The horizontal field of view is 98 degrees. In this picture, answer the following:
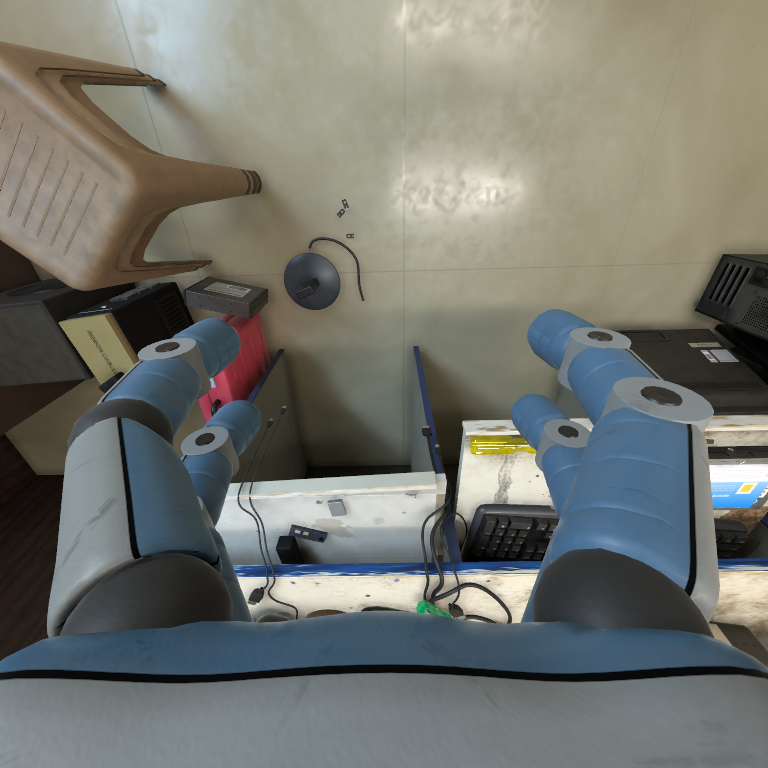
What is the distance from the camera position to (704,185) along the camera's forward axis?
0.858 metres

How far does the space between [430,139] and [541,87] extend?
0.264 m

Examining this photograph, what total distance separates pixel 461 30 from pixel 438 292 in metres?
0.561

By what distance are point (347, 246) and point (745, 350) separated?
1.183 metres

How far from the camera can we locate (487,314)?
103.7 cm

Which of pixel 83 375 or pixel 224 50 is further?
pixel 83 375

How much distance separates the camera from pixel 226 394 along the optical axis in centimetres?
83.6

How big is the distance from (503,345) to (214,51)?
103.6cm

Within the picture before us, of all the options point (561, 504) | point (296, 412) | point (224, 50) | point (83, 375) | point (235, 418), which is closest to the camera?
point (561, 504)

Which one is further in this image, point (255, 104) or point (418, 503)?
point (255, 104)

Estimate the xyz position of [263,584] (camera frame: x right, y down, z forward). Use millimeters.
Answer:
(-166, 276, 460)

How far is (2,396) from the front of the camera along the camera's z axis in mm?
881

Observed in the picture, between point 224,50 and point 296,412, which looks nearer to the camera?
point 224,50

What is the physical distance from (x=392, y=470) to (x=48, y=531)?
4.047 ft

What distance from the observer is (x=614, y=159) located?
0.830 metres

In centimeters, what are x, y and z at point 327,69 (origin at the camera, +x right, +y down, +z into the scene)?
(-12.6, -70.2, 74.5)

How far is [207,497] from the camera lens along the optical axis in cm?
10.2

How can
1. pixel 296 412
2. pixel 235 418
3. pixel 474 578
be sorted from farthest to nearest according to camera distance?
pixel 296 412 → pixel 474 578 → pixel 235 418

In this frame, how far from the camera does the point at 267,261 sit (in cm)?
95.8

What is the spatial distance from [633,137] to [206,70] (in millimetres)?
1008

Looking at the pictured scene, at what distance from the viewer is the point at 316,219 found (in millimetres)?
901

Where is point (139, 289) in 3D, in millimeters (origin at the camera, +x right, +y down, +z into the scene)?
(-667, -258, 911)

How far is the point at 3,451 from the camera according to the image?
1284 millimetres
